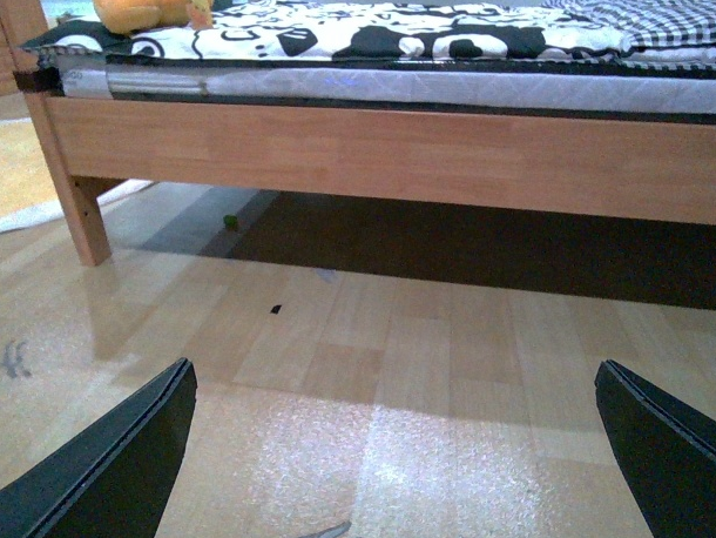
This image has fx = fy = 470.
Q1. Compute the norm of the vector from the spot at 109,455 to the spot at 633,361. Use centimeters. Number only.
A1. 98.3

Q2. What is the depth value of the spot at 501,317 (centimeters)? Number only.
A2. 98.3

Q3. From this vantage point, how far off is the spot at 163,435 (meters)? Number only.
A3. 0.085

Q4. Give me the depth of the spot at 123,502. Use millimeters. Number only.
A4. 73

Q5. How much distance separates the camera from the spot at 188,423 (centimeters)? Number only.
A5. 9.4

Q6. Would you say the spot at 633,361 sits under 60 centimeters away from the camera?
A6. No.

